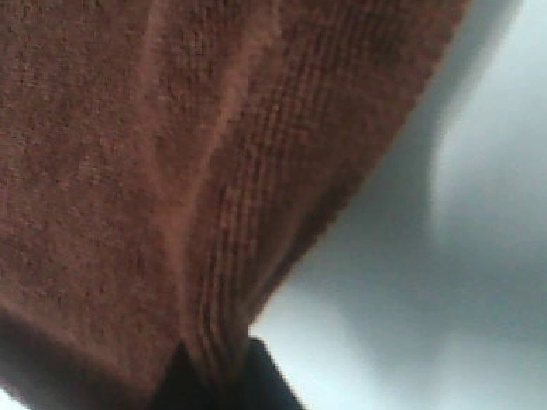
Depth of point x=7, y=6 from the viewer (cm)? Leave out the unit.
15.1
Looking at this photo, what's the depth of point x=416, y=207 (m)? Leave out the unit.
0.118
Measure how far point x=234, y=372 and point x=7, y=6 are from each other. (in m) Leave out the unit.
0.098
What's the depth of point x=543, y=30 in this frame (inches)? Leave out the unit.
3.8
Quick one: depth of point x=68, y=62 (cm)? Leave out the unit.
14.3
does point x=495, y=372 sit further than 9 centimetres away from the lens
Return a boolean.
true
